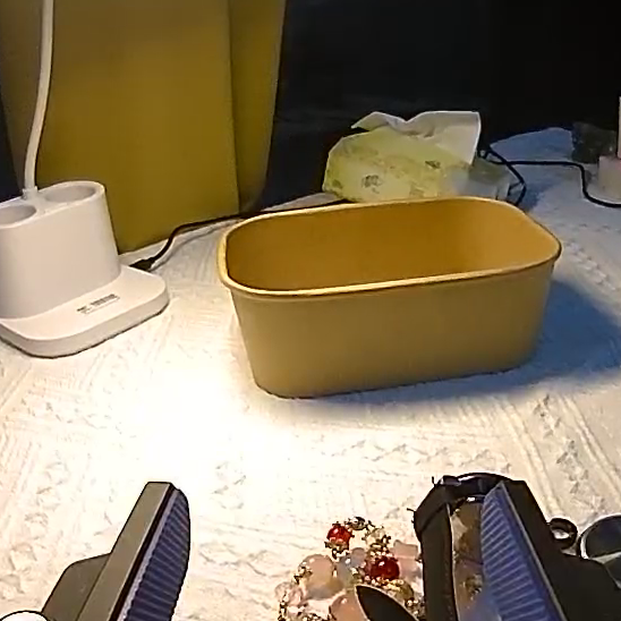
Q1. If this photo were mirrored side-to-side, on which side of centre would the desk lamp be: right or left?
A1. right

Q2. If each half of the frame held a separate inventory, which half's inventory, right or left, would contain the desk lamp?
A2. left

